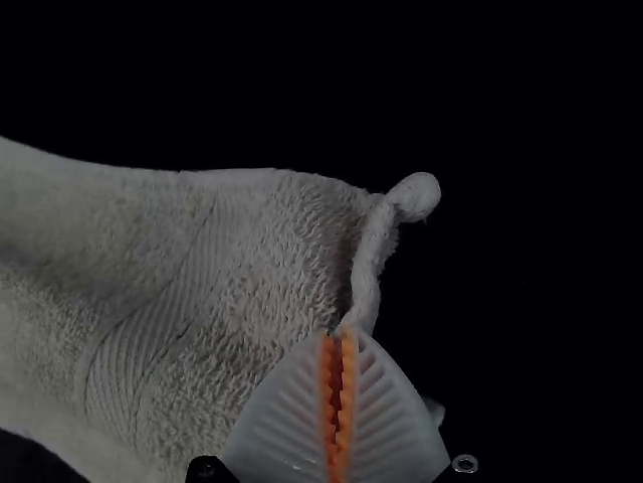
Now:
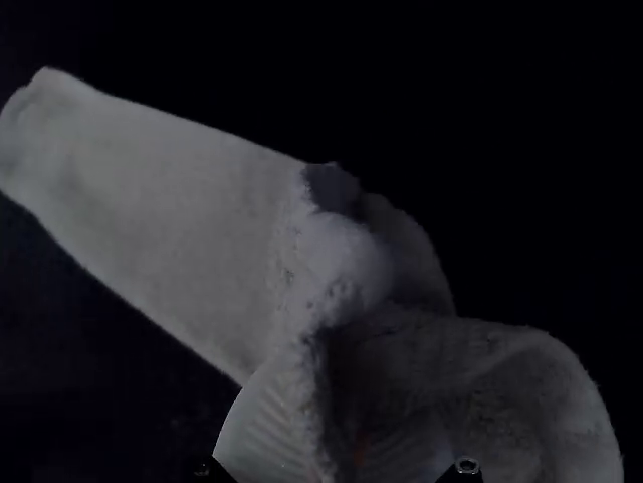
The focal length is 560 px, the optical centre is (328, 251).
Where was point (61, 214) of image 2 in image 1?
out of view
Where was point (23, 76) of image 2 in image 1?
out of view
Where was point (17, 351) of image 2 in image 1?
out of view
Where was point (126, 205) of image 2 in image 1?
out of view
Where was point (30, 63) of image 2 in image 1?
out of view
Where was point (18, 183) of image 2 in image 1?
out of view
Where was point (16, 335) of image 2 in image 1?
out of view
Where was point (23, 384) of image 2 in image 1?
out of view
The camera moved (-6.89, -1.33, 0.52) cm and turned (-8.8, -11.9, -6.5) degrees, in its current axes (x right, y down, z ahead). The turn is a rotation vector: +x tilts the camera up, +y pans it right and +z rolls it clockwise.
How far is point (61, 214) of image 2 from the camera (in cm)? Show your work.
Same point in image 1: out of view, so can't triangulate
Depth by eye: about 29.9 cm
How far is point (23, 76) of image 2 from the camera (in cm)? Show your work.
Same point in image 1: out of view, so can't triangulate
Depth by eye: about 38.6 cm
